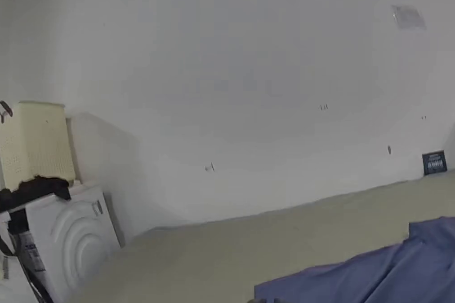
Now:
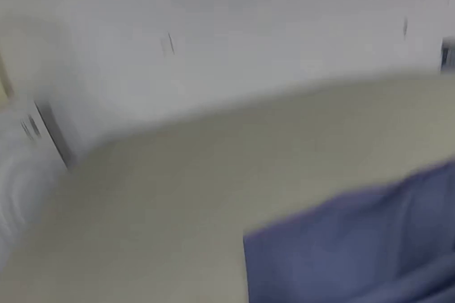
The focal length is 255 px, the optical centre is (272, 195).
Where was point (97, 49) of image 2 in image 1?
[155, 158]
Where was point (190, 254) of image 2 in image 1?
[224, 300]
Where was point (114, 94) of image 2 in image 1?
[164, 196]
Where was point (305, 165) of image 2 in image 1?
[299, 257]
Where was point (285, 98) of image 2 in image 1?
[294, 212]
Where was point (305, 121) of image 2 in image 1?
[304, 229]
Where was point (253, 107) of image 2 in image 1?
[270, 219]
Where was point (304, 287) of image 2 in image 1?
out of view
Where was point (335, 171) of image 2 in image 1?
[316, 259]
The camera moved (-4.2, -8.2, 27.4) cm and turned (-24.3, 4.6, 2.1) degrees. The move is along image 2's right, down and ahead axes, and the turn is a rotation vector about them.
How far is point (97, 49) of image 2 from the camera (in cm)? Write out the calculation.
Same point in image 1: (155, 158)
Lens distortion: too large to triangulate
Estimated depth ≈ 74.6 cm
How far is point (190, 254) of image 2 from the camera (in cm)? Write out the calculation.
Same point in image 1: (224, 300)
Lens distortion: too large to triangulate
Estimated depth ≈ 34.0 cm
